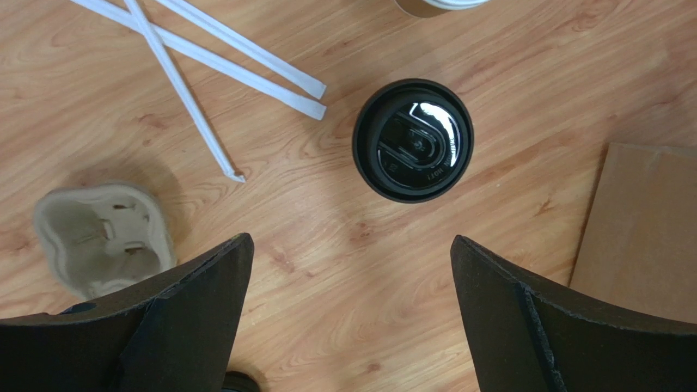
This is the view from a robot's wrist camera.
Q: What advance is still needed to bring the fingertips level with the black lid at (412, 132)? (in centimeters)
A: The black lid at (412, 132): 10.9 cm.
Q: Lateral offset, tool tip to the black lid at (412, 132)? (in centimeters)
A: Just about 4.0 cm to the right.
